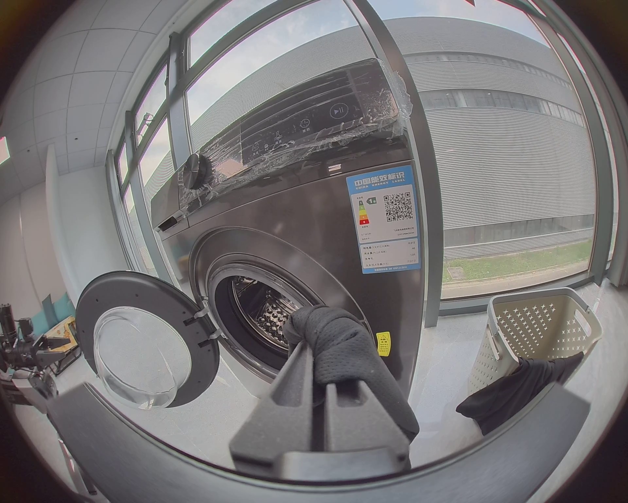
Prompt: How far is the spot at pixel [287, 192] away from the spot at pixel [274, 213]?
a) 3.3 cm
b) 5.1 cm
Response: a) 3.3 cm

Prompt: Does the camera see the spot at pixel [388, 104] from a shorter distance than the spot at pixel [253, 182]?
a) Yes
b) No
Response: a) Yes

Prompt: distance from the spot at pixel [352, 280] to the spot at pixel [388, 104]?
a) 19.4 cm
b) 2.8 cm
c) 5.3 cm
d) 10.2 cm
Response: a) 19.4 cm

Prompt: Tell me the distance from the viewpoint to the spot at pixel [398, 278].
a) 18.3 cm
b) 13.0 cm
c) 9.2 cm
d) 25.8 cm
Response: a) 18.3 cm

